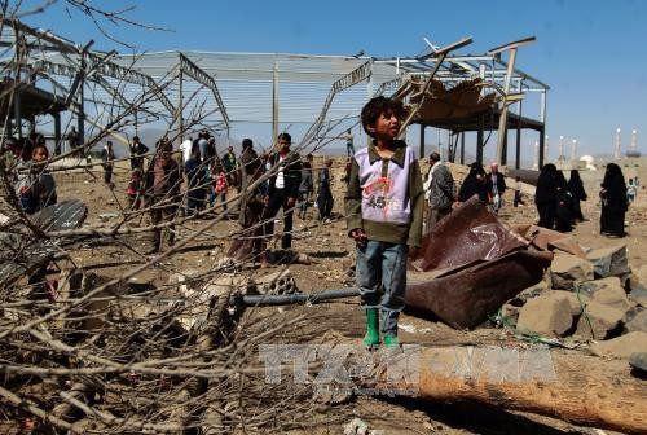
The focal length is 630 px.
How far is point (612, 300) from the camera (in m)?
5.359
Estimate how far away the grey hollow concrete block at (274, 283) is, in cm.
514.8
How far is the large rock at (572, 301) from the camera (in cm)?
524.2
